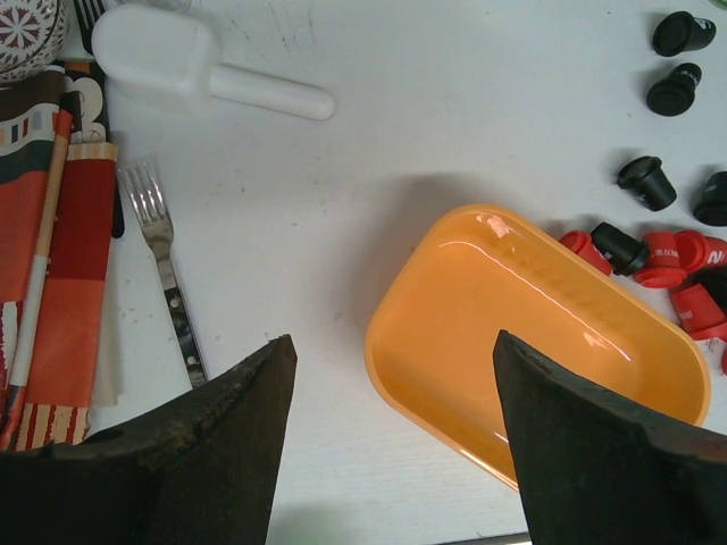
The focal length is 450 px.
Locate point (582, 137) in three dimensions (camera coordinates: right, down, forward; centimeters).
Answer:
(19.8, -12.4, 40.0)

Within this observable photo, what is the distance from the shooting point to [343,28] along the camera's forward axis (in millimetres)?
386

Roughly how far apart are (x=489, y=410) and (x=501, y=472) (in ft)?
0.213

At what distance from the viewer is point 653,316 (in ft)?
1.071

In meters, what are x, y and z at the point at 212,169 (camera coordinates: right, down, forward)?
(-0.124, -0.086, 0.366)

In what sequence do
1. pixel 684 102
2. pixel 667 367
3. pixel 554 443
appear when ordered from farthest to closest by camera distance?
1. pixel 684 102
2. pixel 667 367
3. pixel 554 443

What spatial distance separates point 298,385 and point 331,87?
252 millimetres

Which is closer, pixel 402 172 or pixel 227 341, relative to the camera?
pixel 227 341

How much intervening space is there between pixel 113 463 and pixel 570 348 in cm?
38.9

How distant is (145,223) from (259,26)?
19.4cm

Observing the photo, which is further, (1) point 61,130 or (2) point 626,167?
(2) point 626,167

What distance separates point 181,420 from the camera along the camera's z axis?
0.080 metres

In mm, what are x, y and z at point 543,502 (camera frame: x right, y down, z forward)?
(41, 53, 102)

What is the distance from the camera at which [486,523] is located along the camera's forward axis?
364 millimetres

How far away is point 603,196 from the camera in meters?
0.398

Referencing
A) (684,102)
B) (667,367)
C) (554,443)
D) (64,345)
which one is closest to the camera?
(554,443)

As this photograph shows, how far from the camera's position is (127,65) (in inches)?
12.82

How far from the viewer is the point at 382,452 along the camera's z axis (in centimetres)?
36.1

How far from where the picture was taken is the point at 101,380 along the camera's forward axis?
0.325 metres

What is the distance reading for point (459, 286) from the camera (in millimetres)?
375

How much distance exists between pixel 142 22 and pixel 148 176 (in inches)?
4.47

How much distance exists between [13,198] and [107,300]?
0.098 m

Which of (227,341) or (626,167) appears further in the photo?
(626,167)
